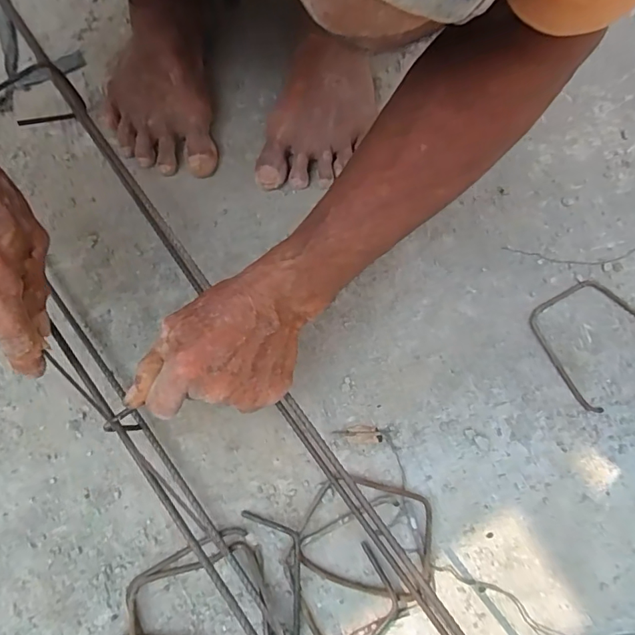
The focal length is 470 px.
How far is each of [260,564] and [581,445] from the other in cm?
27.2

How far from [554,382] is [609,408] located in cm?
4.9

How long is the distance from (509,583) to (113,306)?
0.388m

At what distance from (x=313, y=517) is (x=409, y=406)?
0.381ft

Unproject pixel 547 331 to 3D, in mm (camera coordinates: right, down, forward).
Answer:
(202, 12, 414)

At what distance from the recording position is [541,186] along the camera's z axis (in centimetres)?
45.5

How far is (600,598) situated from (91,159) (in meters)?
0.573

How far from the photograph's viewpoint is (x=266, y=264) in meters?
0.305

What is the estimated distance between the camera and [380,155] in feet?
0.920

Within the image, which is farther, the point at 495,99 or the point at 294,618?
the point at 294,618

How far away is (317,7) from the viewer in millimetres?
171

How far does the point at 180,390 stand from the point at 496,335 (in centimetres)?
26.9

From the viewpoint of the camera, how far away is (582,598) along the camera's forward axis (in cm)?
35.6

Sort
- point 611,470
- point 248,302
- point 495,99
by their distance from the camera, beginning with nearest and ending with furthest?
point 495,99
point 248,302
point 611,470

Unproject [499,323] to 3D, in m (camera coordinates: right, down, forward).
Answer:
(0.160, 0.005, 0.414)

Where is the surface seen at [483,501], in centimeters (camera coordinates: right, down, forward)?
(13.1, 14.5, 37.3)

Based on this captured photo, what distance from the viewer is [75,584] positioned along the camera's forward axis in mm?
351

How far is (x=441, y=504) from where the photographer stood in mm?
371

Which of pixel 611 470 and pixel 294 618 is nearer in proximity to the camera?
pixel 294 618

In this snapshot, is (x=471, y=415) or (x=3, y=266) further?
(x=471, y=415)

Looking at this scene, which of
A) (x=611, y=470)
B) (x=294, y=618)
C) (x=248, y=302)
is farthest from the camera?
(x=611, y=470)

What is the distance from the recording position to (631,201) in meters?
0.450

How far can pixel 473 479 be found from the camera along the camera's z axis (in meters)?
0.378
